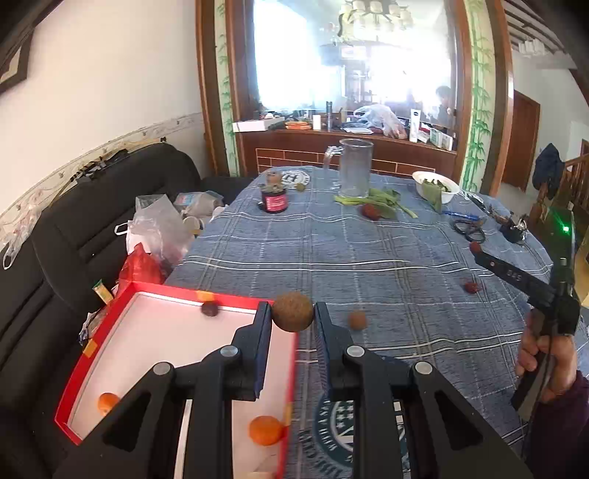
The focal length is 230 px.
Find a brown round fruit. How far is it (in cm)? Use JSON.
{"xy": [291, 308], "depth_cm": 11.3}
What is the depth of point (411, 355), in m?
0.228
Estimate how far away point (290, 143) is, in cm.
109.8
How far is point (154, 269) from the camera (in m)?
0.660
